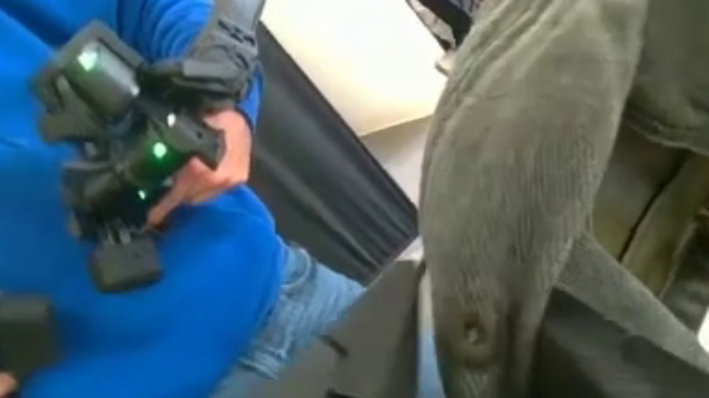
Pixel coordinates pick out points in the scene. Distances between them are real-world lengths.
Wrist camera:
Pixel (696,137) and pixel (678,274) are 3.7 cm apart.
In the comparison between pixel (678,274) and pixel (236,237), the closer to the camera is pixel (678,274).
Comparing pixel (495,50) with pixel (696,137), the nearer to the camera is pixel (495,50).
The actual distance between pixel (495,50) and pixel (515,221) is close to 2.9 cm.
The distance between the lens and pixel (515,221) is 8.5 cm.
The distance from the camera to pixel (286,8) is 297.6 cm.
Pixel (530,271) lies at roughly 8.4 cm from the camera.
